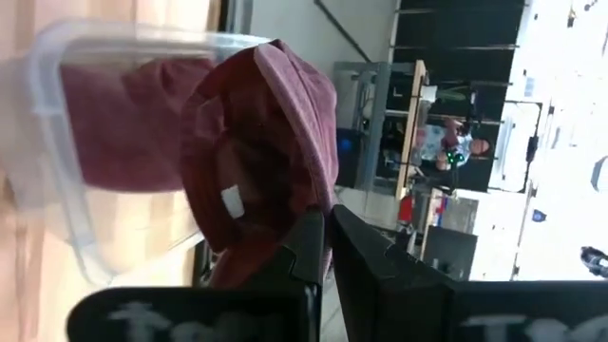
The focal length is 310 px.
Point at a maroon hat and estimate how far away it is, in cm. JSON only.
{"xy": [260, 160], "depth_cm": 14.0}
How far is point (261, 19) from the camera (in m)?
1.91
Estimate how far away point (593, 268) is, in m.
3.54
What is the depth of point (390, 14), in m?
4.30
